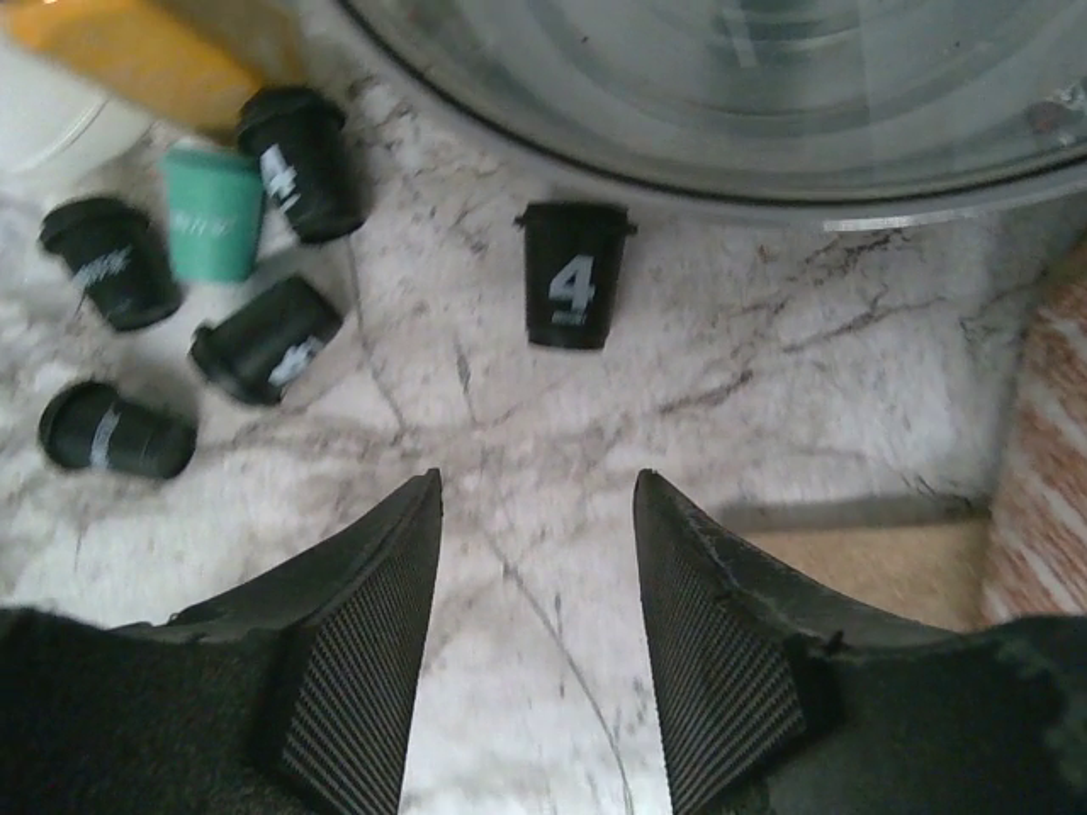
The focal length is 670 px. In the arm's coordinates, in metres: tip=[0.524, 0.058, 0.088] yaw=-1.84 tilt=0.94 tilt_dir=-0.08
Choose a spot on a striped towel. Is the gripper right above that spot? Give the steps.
Striped towel: pixel (1036, 576)
Where the gripper would land: (585, 474)
Error right in the picture ≈ 0.119 m
Error up in the picture ≈ -0.022 m
Picture right, in the arm's axes = (cos(yaw), sin(yaw)) = (cos(-1.84), sin(-1.84)) = (-0.266, -0.964)
Picture up, in the arm's axes = (-sin(yaw), cos(yaw)) = (0.964, -0.266)
Move = error right × picture right + error up × picture up = 0.119 × (-0.266, -0.964) + (-0.022) × (0.964, -0.266) = (-0.053, -0.109) m
Target = tip + move = (0.524, 0.058) + (-0.053, -0.109) = (0.471, -0.051) m
Distance to move = √((-0.053)² + (-0.109)²) = 0.121 m
Lined up (within 0.02 m)? 0.121 ≥ 0.02, so no
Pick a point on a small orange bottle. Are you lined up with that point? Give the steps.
Small orange bottle: pixel (187, 60)
Where the gripper would land: (585, 474)
Error right in the picture ≈ -0.103 m
Error up in the picture ≈ 0.120 m
Picture right, in the arm's axes = (cos(yaw), sin(yaw)) = (cos(-1.84), sin(-1.84)) = (-0.266, -0.964)
Picture up, in the arm's axes = (-sin(yaw), cos(yaw)) = (0.964, -0.266)
Move = error right × picture right + error up × picture up = -0.103 × (-0.266, -0.964) + 0.120 × (0.964, -0.266) = (0.143, 0.067) m
Target = tip + move = (0.524, 0.058) + (0.143, 0.067) = (0.667, 0.125) m
Distance to move = √(0.143² + 0.067²) = 0.158 m
Lined up (within 0.02 m)? 0.158 ≥ 0.02, so no
